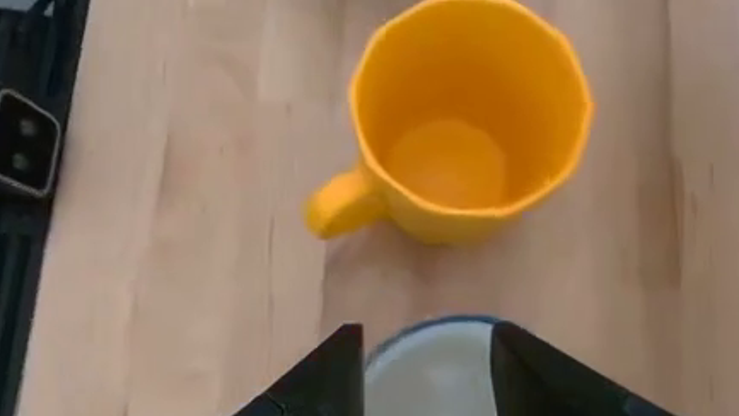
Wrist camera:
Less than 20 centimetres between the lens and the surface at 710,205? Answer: nope
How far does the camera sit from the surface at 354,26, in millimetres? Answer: 324
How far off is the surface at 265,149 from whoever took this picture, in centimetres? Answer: 30.6
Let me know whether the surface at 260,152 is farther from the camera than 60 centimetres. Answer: nope
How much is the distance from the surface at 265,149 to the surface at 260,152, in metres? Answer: 0.003
